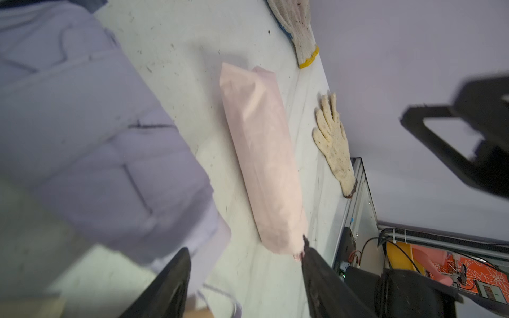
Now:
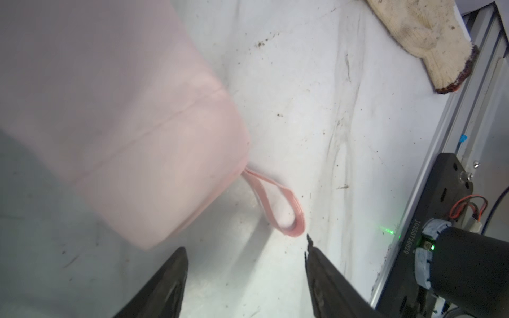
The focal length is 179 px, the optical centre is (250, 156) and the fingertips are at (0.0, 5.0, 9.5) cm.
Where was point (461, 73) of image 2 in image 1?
[352, 190]
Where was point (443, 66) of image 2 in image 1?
[346, 186]
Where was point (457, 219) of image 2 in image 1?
[351, 262]
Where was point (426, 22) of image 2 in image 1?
[342, 168]
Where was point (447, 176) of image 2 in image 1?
[347, 239]
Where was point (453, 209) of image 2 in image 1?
[349, 257]
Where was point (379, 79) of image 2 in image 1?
[327, 189]
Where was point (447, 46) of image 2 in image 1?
[348, 178]
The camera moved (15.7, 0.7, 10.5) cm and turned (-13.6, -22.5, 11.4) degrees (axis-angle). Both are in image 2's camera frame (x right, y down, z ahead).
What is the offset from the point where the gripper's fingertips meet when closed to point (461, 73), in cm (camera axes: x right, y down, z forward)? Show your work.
Match in image 1: (352, 190)
Lens distortion: small, but non-square pixels can throw off triangulation
Estimated depth ≈ 18.1 cm
Right of the camera ≈ 21.5 cm
Down from the camera ≈ -7.9 cm
From the fingertips = (right, down, depth) − fingertips = (21.5, -7.9, 18.1) − (0.0, 5.0, 9.5) = (21.5, -12.9, 8.6) cm
Between the fingers? no
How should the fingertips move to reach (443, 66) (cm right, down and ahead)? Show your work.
Match in image 1: (346, 186)
Lens distortion: small, but non-square pixels can throw off triangulation
Estimated depth ≈ 17.7 cm
Right of the camera ≈ 19.1 cm
Down from the camera ≈ -8.4 cm
From the fingertips = (right, down, depth) − fingertips = (19.1, -8.4, 17.7) − (0.0, 5.0, 9.5) = (19.1, -13.4, 8.2) cm
Between the fingers? no
